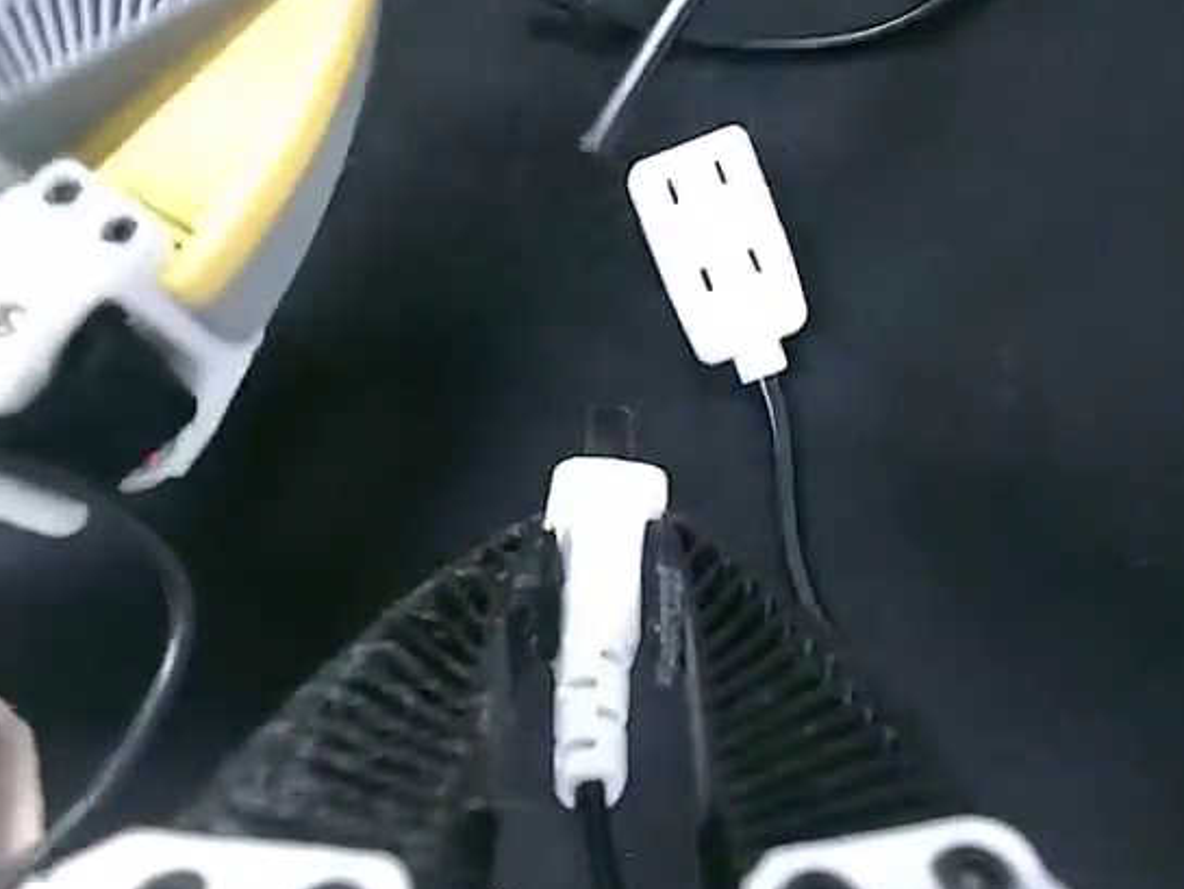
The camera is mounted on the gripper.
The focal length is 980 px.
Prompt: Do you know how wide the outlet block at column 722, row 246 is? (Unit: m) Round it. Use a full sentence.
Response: The breadth of the outlet block at column 722, row 246 is about 0.03 metres.

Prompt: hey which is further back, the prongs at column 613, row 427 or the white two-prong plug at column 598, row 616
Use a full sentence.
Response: When the prongs at column 613, row 427 and the white two-prong plug at column 598, row 616 are compared by camera distance, the farther is the prongs.

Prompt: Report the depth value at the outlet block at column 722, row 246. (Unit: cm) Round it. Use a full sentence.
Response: The depth of the outlet block at column 722, row 246 is 22 centimetres.

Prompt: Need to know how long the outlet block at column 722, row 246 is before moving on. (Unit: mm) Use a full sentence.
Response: The length of the outlet block at column 722, row 246 is about 56 millimetres.

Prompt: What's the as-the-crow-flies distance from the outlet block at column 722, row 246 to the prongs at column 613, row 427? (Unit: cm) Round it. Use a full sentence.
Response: Measured point to point, the outlet block at column 722, row 246 and the prongs at column 613, row 427 are 9 centimetres apart.

